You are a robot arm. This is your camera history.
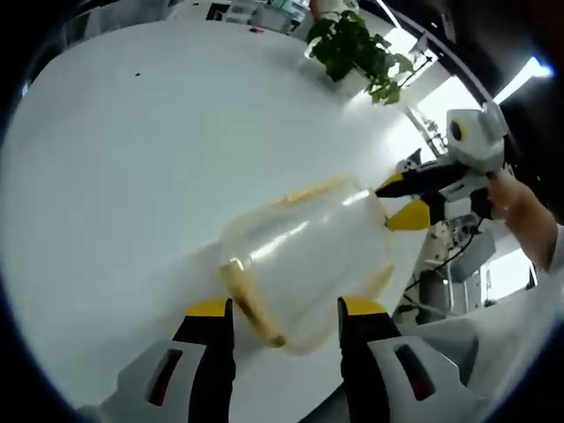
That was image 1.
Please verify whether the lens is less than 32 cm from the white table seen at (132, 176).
yep

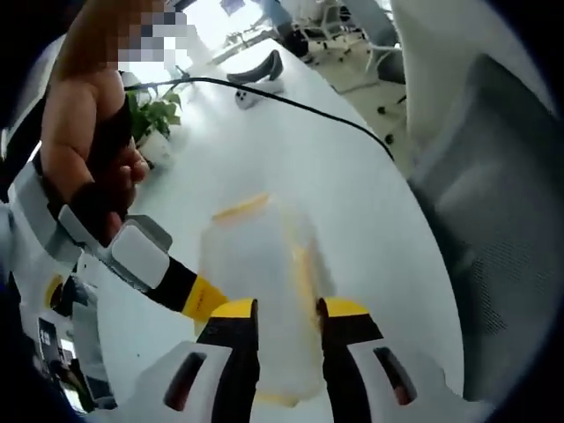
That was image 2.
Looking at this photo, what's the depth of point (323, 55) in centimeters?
208.9

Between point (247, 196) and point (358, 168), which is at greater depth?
point (247, 196)

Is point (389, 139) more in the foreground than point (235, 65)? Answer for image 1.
nope

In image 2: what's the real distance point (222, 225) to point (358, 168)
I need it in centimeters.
20.8

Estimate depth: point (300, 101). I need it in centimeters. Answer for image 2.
34.3

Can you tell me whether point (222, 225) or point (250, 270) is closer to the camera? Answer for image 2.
point (250, 270)

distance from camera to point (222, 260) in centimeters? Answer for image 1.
16.7

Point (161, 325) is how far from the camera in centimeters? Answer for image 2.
23.8

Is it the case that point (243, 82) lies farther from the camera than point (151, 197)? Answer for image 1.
yep

